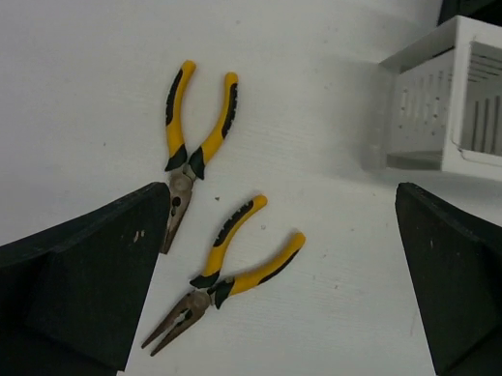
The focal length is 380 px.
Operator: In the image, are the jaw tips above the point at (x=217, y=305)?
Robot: Yes.
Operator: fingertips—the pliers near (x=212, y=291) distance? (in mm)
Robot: Around 213 millimetres.
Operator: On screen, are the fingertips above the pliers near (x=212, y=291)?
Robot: Yes.
